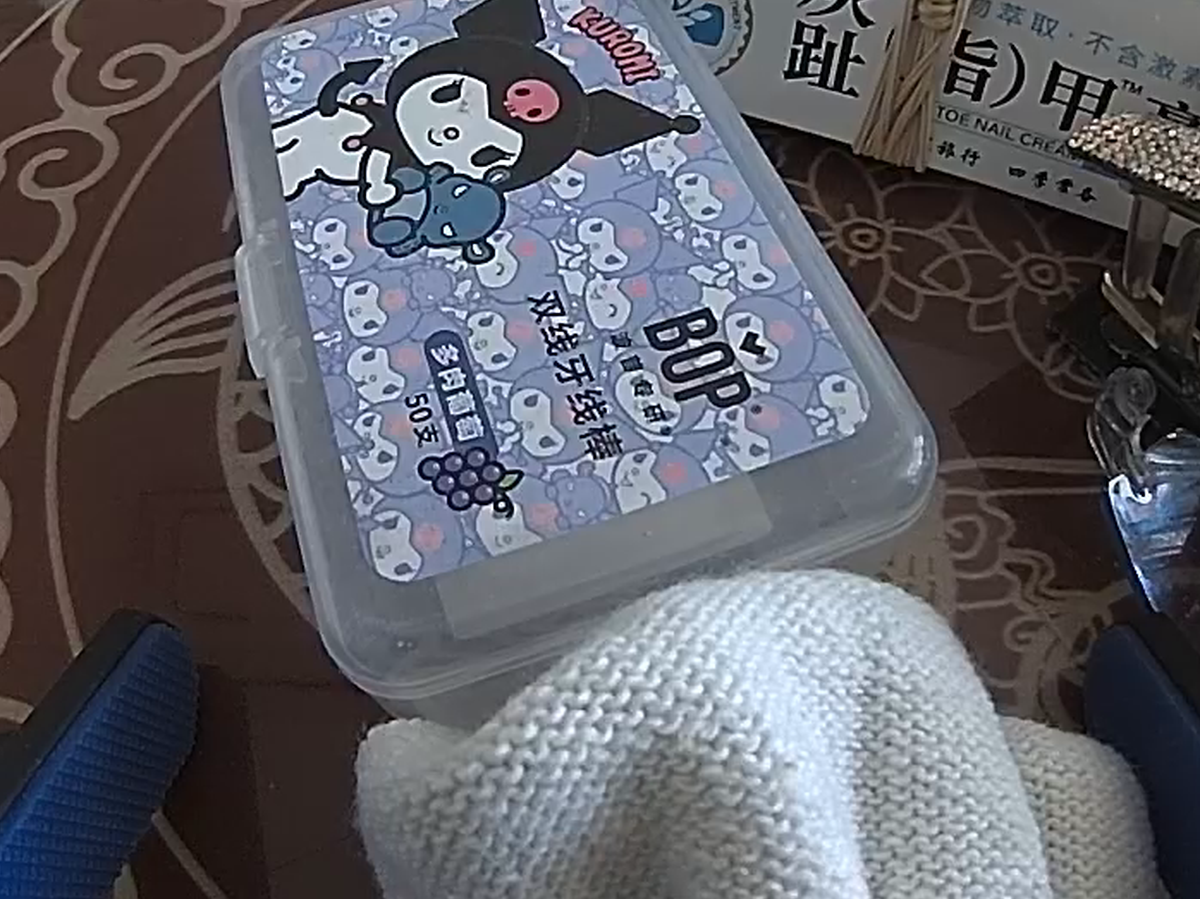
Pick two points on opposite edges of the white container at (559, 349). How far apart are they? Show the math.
Actual size ≈ 6.6 cm
Edges: (275, 418), (789, 194)
Size in pixels = √((789 − 275)² + (418 − 194)²) = 561 px
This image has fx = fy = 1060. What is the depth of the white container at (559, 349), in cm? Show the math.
Distance = focal length × actual size / size in pixels = 1060 × 6.6 / 561 = 12.5 cm
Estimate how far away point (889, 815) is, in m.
0.079
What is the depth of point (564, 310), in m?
0.121
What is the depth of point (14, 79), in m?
0.185
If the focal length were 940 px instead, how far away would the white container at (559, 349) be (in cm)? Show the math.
Distance = focal length × actual size / size in pixels = 940 × 6.6 / 561 = 11.1 cm
